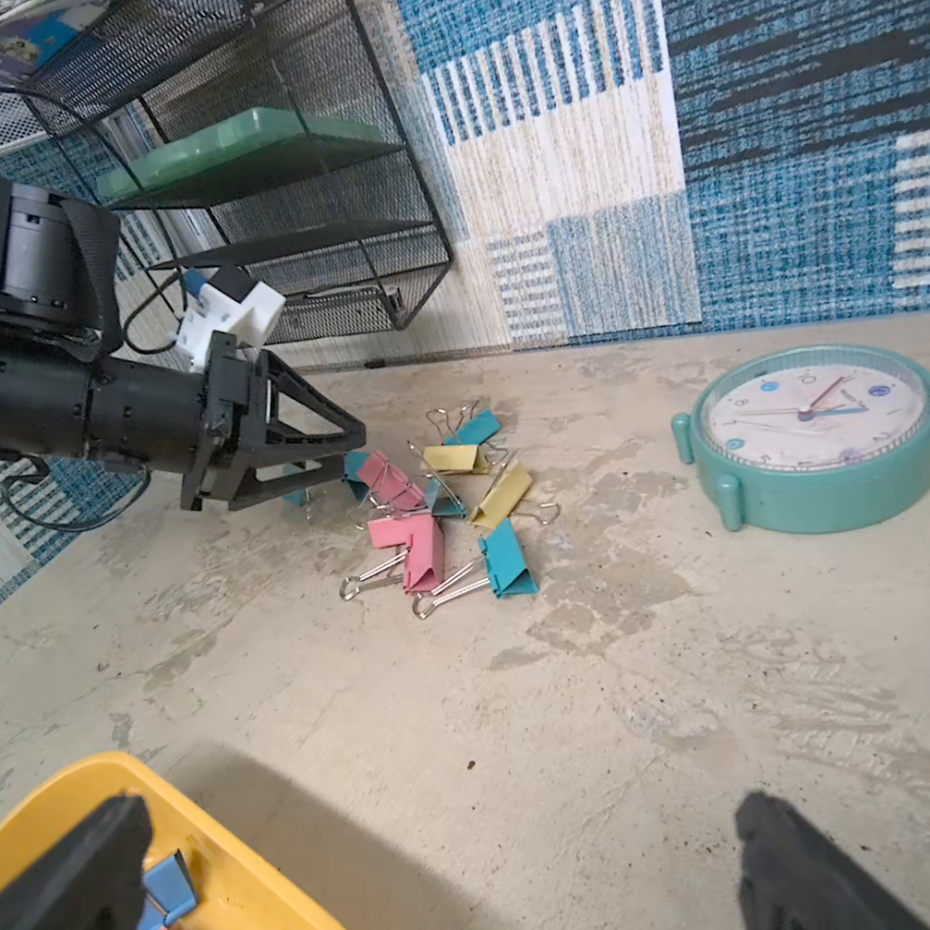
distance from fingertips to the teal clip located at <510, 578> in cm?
My estimate: 28.8 cm.

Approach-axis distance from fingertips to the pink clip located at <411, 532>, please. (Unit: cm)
33.3 cm.

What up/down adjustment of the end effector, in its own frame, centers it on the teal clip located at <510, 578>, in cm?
It's 13.0 cm down.

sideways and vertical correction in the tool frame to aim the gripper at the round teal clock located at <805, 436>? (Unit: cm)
Move 20.3 cm right and 4.7 cm down.

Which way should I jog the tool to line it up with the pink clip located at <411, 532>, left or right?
Pretty sure it's left.

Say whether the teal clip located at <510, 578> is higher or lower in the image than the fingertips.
In the image, the teal clip located at <510, 578> appears higher than the fingertips.

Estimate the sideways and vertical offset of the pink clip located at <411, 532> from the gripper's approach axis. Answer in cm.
Go 2.5 cm left and 14.7 cm down.

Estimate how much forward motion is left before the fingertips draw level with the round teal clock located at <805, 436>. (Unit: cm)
26.4 cm forward.

